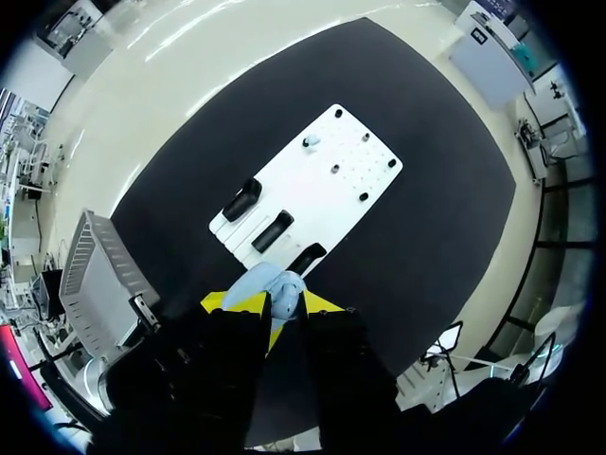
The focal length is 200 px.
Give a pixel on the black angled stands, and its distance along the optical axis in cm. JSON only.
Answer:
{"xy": [276, 230], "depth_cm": 26.9}

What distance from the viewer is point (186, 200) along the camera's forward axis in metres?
0.300

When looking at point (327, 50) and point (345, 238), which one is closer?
point (345, 238)

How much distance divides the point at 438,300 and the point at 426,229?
0.481ft

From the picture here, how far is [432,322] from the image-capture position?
0.947 ft

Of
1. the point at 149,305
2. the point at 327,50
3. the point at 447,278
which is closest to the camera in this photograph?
the point at 149,305

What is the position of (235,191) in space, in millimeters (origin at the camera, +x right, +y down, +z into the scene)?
(-87, -46, 299)

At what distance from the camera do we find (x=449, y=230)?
0.296 m

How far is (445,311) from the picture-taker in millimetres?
289

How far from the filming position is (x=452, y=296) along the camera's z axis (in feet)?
0.954

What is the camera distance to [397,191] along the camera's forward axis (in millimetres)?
298

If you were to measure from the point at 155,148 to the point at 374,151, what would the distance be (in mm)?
401

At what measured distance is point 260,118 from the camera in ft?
1.002

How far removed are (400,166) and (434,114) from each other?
7.50 inches

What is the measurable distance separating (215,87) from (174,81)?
0.132 m

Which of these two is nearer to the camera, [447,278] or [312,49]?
[447,278]

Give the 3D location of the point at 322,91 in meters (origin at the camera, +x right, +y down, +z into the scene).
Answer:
(0.056, -0.238, 0.308)

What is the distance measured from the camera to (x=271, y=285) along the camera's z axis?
0.109m
